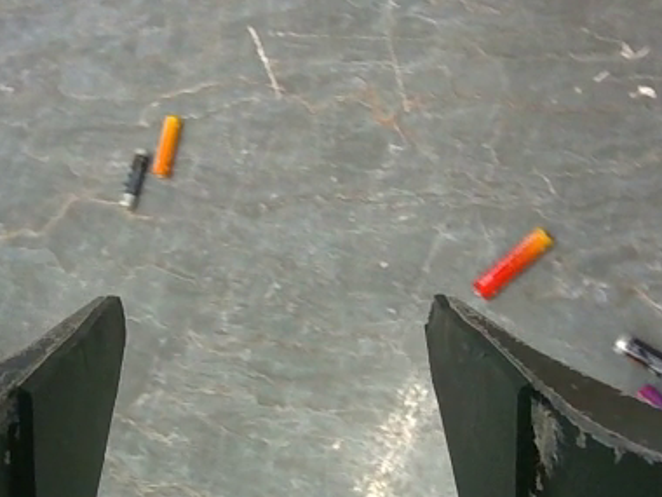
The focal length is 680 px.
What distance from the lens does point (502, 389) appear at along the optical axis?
103 millimetres

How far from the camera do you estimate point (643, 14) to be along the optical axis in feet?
1.171

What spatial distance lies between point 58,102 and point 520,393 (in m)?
0.507

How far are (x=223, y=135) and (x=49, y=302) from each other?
16.6 cm

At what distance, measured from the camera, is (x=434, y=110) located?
15.21 inches

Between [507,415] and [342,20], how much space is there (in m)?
0.374

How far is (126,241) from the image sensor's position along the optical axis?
445 millimetres

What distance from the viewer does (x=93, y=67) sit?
0.518 m

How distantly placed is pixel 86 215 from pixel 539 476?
43.0 centimetres

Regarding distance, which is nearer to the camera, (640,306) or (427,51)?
(640,306)

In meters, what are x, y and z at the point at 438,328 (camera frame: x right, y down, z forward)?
(0.022, 0.017, 0.145)

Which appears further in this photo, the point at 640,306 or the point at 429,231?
the point at 429,231

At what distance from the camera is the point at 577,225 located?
0.335 meters

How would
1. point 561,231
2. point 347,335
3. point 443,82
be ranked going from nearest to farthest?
point 561,231 < point 347,335 < point 443,82

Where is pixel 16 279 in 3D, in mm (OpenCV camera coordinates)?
(-226, 23, 474)

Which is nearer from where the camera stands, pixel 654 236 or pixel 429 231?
pixel 654 236

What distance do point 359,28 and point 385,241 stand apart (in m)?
0.145

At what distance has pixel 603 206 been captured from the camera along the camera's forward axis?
0.334m

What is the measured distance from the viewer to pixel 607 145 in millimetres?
343

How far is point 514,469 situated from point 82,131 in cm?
46.7

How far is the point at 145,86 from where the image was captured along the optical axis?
48.6 centimetres

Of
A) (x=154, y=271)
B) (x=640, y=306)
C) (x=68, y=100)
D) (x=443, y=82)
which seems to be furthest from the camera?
(x=68, y=100)

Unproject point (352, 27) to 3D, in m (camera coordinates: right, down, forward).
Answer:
(0.013, -0.140, 0.429)
